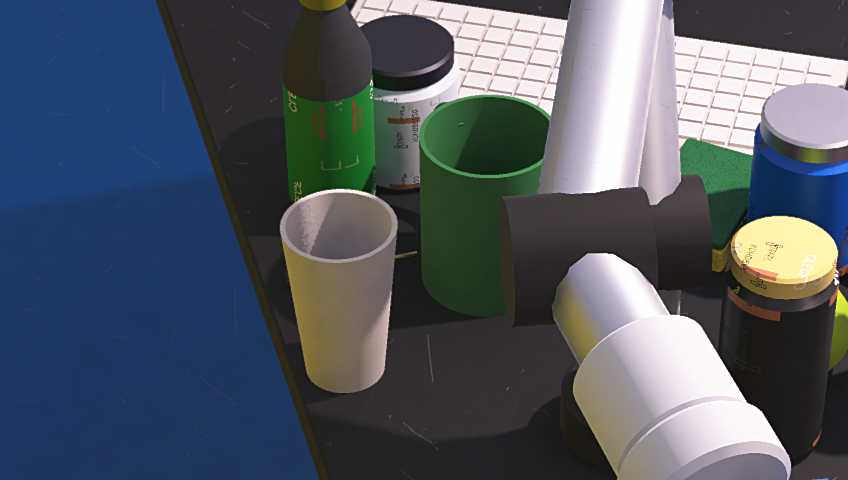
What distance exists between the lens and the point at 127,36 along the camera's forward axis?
9.499 feet

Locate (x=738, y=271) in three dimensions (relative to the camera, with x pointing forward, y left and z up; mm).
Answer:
(1346, -173, -17)

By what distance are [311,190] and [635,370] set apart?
509 millimetres

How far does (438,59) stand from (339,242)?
17.2cm

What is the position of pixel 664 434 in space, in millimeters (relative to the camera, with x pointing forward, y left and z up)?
(1071, -105, -85)

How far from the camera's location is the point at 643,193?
1172mm

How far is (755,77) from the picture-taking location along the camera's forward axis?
1.69 m

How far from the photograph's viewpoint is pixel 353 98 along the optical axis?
1528mm

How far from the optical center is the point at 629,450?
3.575ft

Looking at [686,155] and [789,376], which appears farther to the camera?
[686,155]

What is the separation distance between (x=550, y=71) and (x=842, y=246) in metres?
0.28

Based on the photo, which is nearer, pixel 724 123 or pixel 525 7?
pixel 724 123

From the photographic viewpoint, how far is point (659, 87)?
1319 millimetres

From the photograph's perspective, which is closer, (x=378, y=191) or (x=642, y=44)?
(x=642, y=44)

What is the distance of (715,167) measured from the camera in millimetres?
1600

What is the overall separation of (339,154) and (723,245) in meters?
0.25

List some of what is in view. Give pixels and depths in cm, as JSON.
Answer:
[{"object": "mug", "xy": [474, 199], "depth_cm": 146.7}, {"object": "cup", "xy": [341, 288], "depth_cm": 140.9}]

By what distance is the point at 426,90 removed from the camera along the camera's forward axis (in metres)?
1.58
